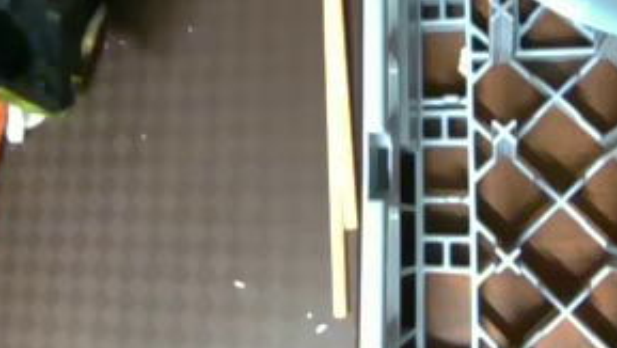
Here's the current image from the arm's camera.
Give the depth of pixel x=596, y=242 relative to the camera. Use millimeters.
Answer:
366
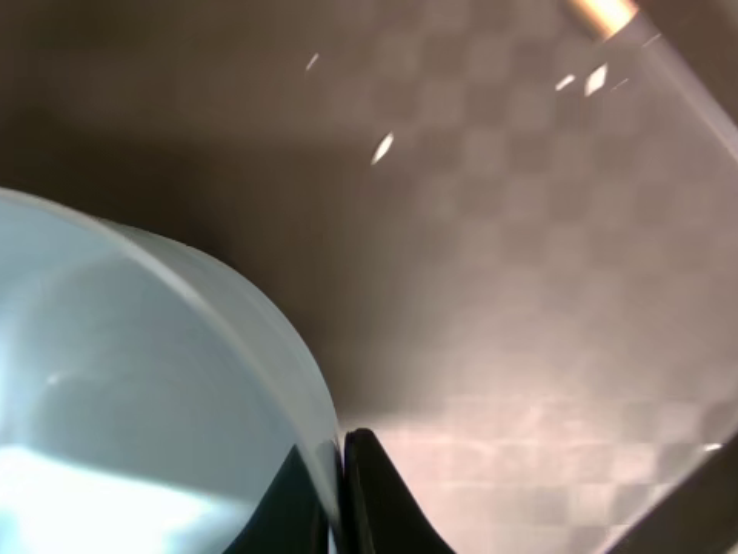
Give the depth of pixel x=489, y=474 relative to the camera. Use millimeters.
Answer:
144
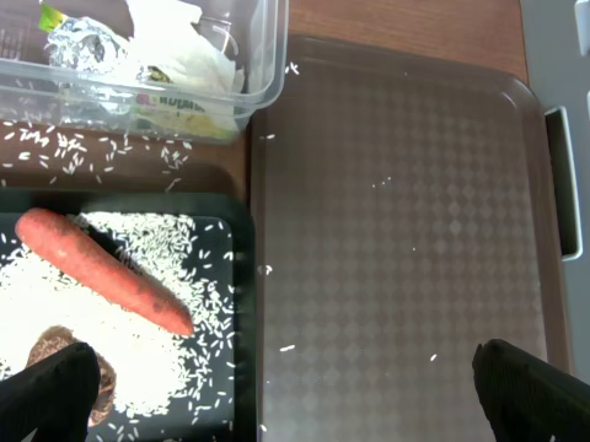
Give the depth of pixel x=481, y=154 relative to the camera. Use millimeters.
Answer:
392
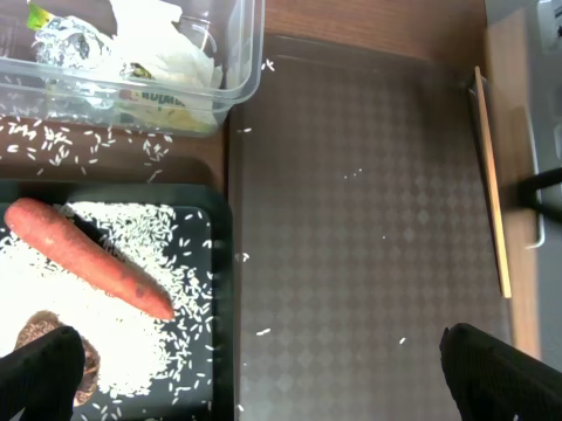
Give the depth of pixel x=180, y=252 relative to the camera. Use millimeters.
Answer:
297
